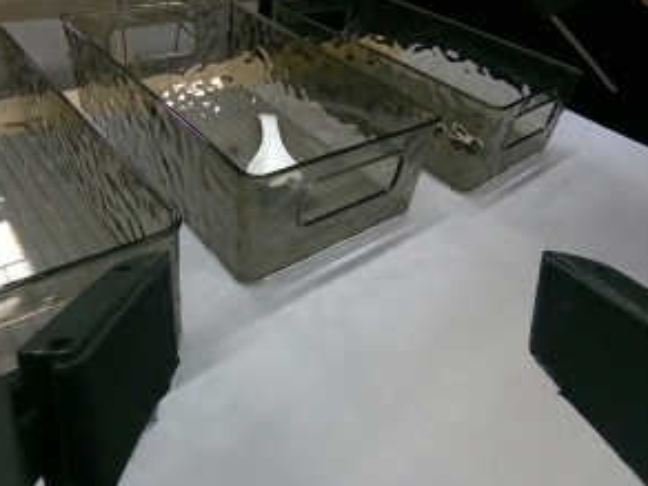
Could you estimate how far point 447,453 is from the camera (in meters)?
0.22

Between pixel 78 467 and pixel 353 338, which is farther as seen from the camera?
pixel 353 338

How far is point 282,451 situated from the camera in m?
0.21

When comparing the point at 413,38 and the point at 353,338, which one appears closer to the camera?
the point at 353,338

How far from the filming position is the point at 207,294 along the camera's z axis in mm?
273

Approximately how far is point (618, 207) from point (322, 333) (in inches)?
12.00

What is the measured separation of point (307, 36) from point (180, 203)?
0.23 metres

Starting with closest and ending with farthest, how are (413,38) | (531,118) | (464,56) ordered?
(531,118) < (464,56) < (413,38)

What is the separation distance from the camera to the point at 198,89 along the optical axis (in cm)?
45.9

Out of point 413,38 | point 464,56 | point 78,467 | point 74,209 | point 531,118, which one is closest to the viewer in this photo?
point 78,467

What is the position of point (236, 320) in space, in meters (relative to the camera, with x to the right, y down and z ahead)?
(-0.048, 0.042, 0.262)

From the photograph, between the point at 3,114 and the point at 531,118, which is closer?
the point at 3,114

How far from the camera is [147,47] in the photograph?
42.4 cm

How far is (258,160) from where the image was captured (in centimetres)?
35.6

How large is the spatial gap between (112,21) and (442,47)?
12.91 inches

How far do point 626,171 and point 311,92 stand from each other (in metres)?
0.31

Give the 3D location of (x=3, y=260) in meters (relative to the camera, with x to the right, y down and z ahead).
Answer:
(-0.180, 0.010, 0.266)

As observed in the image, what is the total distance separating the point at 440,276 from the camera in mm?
315

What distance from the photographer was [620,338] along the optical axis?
7.4cm

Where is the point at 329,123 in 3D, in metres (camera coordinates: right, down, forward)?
(0.004, -0.099, 0.401)

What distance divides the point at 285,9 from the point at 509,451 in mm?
421

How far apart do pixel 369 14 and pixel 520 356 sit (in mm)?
448

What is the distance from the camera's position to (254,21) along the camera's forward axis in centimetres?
42.9
